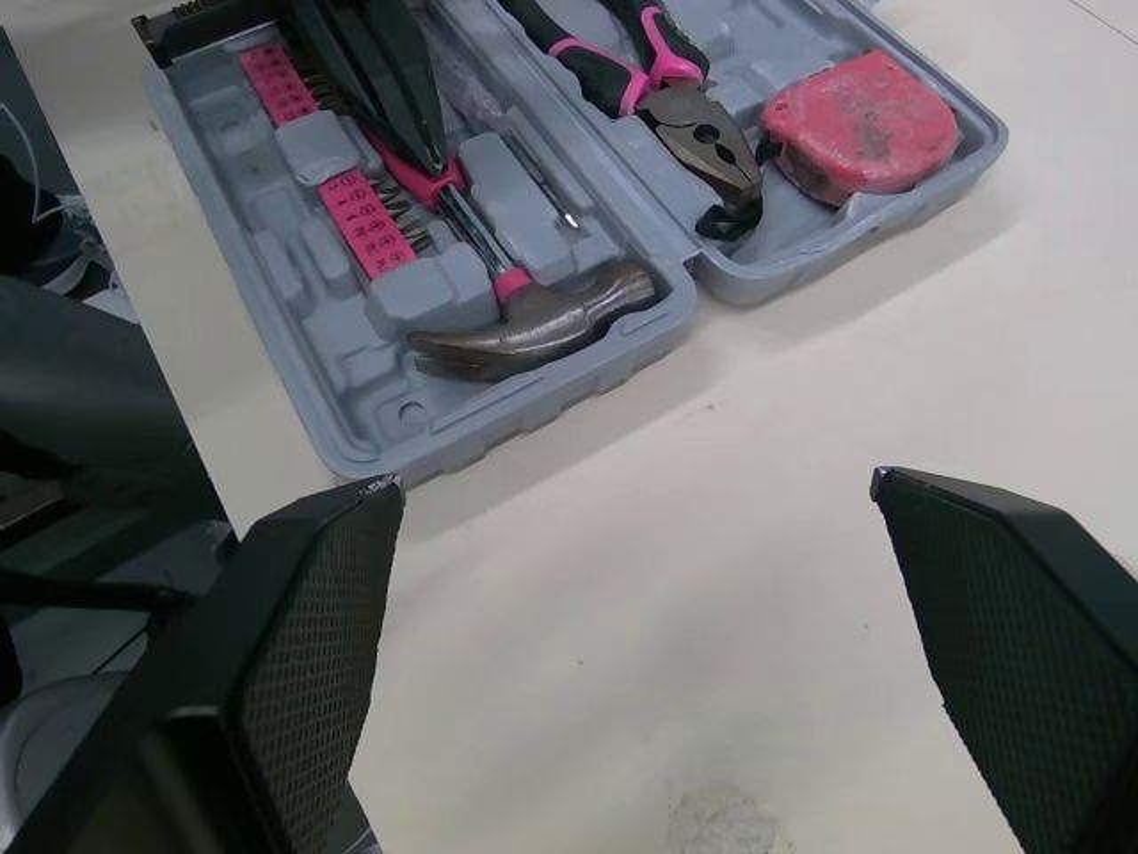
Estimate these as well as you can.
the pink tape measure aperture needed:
2.4 inches.
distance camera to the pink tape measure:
9.5 inches.
